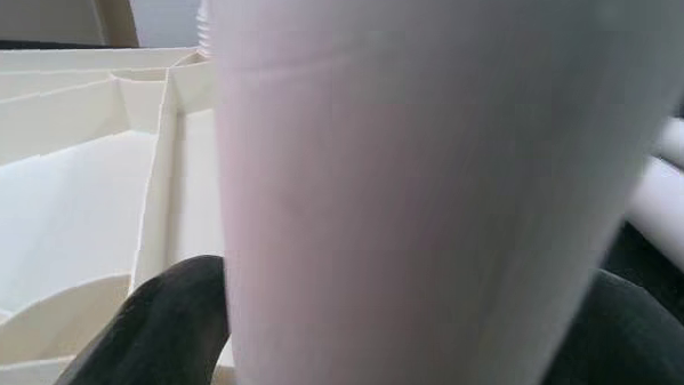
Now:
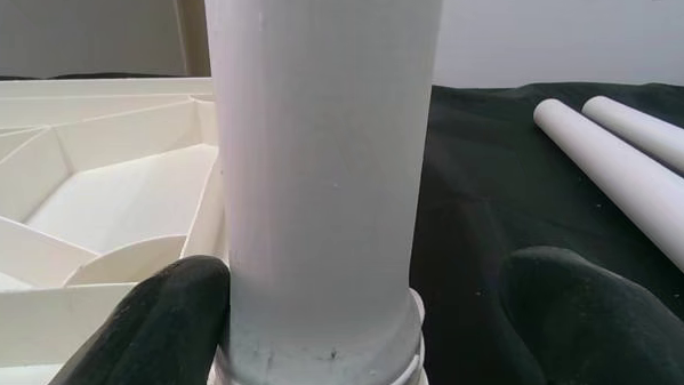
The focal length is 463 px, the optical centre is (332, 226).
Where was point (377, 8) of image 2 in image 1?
out of view
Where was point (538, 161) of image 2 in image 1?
hidden
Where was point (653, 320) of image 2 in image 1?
on the gripper
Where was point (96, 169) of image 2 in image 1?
out of view
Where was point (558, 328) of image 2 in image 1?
on the gripper
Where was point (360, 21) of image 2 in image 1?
out of view
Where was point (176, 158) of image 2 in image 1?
[98, 152]
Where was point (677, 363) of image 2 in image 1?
on the gripper
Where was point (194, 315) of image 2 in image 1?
on the gripper
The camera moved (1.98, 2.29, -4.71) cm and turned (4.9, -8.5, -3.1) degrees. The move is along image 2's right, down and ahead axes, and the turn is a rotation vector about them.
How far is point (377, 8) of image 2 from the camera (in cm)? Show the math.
Same point in image 1: out of view, so can't triangulate
Depth by eye: about 6.3 cm
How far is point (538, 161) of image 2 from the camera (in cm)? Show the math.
Same point in image 1: hidden, so can't triangulate
Depth by eye: about 33.1 cm
